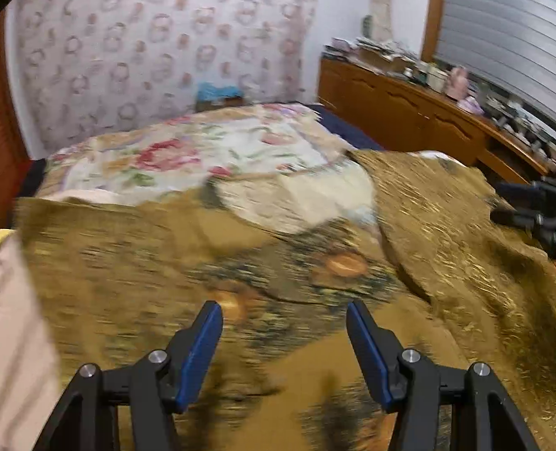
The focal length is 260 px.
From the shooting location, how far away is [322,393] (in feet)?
0.410

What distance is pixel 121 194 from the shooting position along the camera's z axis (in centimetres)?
69.7

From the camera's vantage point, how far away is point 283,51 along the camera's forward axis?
5.445 ft

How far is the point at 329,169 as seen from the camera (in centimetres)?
29.8

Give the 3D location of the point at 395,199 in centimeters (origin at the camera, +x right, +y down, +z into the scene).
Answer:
(13.0, -3.0, 26.0)

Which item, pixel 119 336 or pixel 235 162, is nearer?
pixel 119 336

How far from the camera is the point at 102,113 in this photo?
4.569ft

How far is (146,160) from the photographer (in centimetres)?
86.1

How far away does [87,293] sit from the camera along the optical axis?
13.2cm

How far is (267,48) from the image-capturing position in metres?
1.612

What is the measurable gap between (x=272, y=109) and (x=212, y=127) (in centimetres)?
35.7

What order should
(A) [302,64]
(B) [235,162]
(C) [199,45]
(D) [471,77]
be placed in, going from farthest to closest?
1. (A) [302,64]
2. (C) [199,45]
3. (D) [471,77]
4. (B) [235,162]

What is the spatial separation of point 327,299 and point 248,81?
6.497 feet

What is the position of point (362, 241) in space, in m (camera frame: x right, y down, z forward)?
(0.073, 0.014, 0.212)

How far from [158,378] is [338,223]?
19.7 cm

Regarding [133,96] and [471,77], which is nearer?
[471,77]

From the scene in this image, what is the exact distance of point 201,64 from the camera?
153.0cm

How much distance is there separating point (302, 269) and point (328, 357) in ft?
0.231

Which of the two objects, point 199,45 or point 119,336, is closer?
point 119,336

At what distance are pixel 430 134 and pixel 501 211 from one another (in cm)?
134.8

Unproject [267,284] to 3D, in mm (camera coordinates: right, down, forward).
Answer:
(-8, 42, 181)

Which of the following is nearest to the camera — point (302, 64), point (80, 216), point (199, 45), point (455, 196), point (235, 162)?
point (80, 216)

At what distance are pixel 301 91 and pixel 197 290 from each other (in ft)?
7.193
